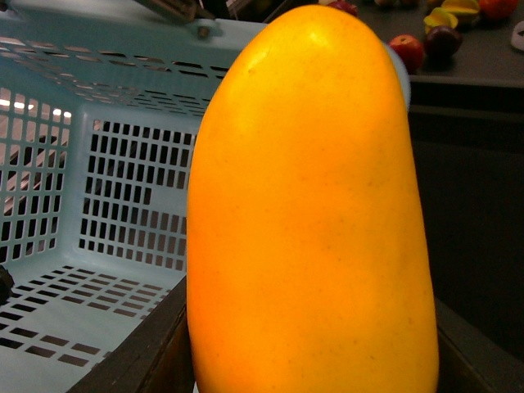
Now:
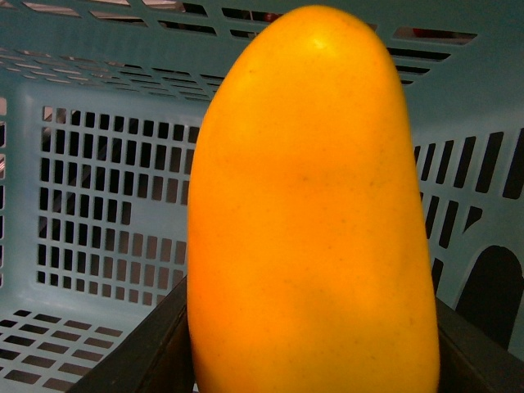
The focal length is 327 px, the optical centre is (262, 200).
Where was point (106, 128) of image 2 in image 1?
[137, 135]
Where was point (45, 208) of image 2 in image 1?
[89, 192]
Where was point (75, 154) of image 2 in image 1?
[114, 153]
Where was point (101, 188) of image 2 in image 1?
[131, 178]
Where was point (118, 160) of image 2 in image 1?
[144, 158]
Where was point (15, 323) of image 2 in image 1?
[62, 273]
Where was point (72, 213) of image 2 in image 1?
[108, 195]
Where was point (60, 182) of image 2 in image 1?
[101, 173]
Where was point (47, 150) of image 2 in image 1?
[94, 150]
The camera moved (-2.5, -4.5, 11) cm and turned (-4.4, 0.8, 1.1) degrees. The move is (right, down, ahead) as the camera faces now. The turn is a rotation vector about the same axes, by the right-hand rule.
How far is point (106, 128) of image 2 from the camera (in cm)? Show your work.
Match in image 1: (137, 135)
Lens distortion: small
Without the rotation = (137, 135) rotated by (4.4, -0.8, -1.1) degrees = (128, 111)
Parallax in x = 128 − 106 = 22 px
Pixels from centre = 128 − 262 = -134 px
Depth = (focal length × move right − pixels from centre × move ahead) / parallax = (327 × (-2.5) − (-134) × 11) / 22 = (-817.5 − (-1474)) / 22 = 656.5 / 22 = 29.8 cm
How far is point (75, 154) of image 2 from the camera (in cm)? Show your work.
Match in image 1: (114, 153)
Lens distortion: small
Without the rotation = (114, 153) rotated by (4.4, -0.8, -1.1) degrees = (105, 130)
Parallax in x = 105 − 75 = 30 px
Pixels from centre = 105 − 262 = -157 px
Depth = (focal length × move right − pixels from centre × move ahead) / parallax = (327 × (-2.5) − (-157) × 11) / 30 = (-817.5 − (-1727)) / 30 = 909.5 / 30 = 30.3 cm
